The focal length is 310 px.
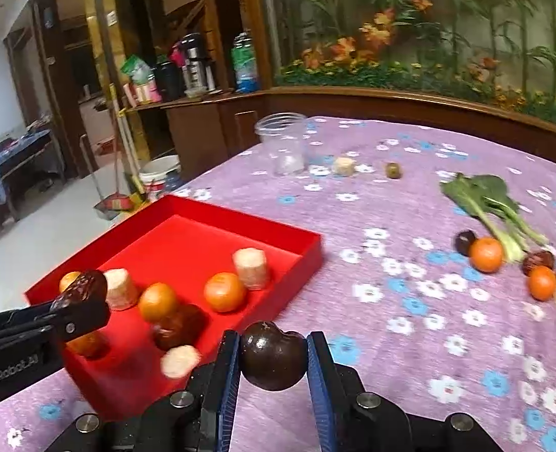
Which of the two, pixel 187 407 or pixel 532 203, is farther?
pixel 532 203

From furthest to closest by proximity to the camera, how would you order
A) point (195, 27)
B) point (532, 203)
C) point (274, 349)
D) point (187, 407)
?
point (195, 27) > point (532, 203) > point (274, 349) > point (187, 407)

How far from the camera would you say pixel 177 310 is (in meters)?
0.24

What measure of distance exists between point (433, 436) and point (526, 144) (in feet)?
4.49

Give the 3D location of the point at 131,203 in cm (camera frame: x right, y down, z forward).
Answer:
(-109.6, -18.6, 217.0)

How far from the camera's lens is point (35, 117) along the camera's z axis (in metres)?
3.46

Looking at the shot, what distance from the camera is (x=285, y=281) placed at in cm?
24.7

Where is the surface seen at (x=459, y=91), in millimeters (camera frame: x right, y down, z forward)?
(754, -581, 1066)

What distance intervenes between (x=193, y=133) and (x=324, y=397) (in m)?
1.75

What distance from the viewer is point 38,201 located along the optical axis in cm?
291.5

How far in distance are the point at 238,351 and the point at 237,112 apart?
155.5cm

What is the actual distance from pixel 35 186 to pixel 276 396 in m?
4.31

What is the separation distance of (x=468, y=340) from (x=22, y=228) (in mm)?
3483

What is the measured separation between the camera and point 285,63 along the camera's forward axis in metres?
1.44

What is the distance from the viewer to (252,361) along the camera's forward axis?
0.10 metres

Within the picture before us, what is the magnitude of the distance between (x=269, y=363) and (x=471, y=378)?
17.1cm

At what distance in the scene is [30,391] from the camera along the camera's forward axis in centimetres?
18.6

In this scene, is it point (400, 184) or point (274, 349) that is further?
point (400, 184)

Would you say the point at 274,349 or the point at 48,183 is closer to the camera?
the point at 274,349

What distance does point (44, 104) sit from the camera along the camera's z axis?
3407 mm

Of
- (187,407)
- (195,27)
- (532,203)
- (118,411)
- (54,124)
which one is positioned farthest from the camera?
(54,124)

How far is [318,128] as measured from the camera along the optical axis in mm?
679

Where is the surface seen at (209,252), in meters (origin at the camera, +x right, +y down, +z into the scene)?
(-0.075, 0.029, 0.337)
